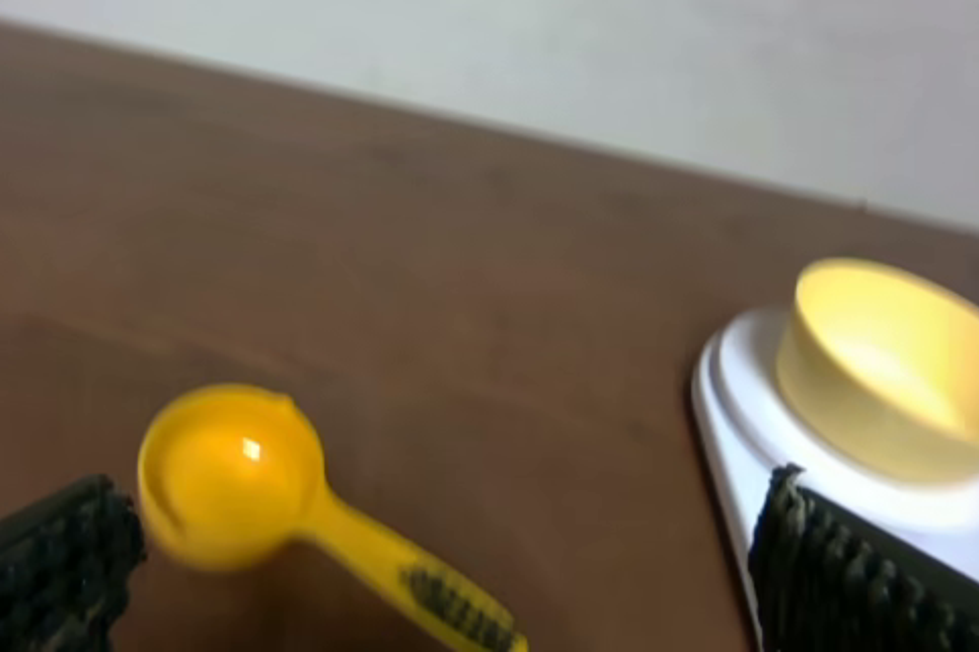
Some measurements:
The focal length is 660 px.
How far should the hand move laterally to line up with the yellow spoon at (236, 497) in meters? Count right as positive.
Answer:
-0.083
How far should the hand move laterally to line up with the scale at (961, 521) in meters? Use signs: + is right.
Answer:
0.225
How far should the hand move laterally to line up with the bowl at (917, 385) in meters? Positive means right.
Answer:
0.240
How far forward of the tool tip is the bowl at (917, 385), along the tool axis in meters?
Answer:
0.210
What is the forward (approach-axis) distance from the jaw tips to the scale at (961, 521) in meters?
Answer:
0.143
Along the gripper's pointing direction, how far is the fingertip plane from the yellow spoon at (236, 497) in meters?
Answer:
0.121
How far vertically does the scale at (961, 521) sit from the gripper's forward line, in the gripper's own frame in meters? Positive means down.
Answer:
0.146
